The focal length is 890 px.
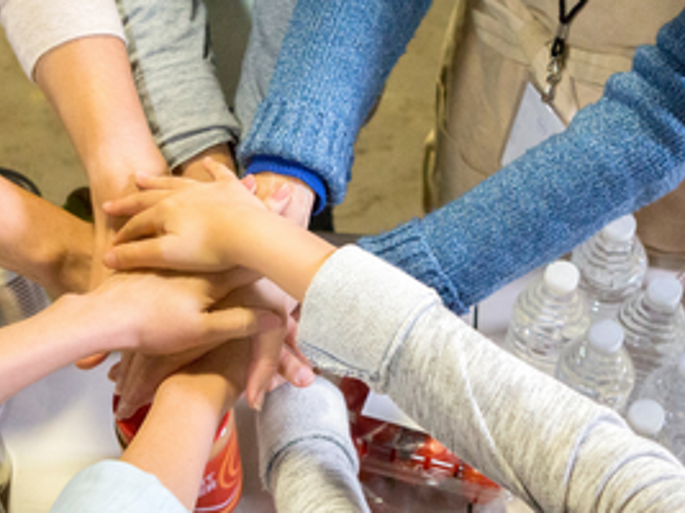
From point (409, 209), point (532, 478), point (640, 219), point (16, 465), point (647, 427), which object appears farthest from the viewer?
point (409, 209)

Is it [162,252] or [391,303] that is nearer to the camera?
[391,303]

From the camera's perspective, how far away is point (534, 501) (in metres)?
0.65

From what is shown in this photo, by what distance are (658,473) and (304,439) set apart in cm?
29

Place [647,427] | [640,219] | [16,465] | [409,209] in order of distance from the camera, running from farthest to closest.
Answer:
[409,209], [640,219], [16,465], [647,427]

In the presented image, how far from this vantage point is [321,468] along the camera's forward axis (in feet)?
2.36

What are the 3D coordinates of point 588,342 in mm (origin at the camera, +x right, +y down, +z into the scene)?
(215, 75, 790)

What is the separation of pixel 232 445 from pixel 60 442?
0.22 m

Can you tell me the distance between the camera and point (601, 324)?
30.6 inches

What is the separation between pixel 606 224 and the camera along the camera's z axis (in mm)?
905

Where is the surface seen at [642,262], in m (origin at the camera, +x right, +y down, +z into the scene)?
(0.33, 0.01, 0.99)

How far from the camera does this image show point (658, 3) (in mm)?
927

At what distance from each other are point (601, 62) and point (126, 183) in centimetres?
54

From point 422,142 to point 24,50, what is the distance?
140 cm

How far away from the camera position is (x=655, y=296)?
82 cm

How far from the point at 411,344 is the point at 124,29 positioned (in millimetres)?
598

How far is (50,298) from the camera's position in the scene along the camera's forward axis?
40.5 inches

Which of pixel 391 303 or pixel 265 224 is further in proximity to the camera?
pixel 265 224

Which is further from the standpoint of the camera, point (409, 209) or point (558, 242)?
point (409, 209)

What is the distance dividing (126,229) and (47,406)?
209 millimetres

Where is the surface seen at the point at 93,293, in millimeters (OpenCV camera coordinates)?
(-257, 38, 905)

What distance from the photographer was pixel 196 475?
73 cm

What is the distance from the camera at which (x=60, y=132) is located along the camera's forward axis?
225cm
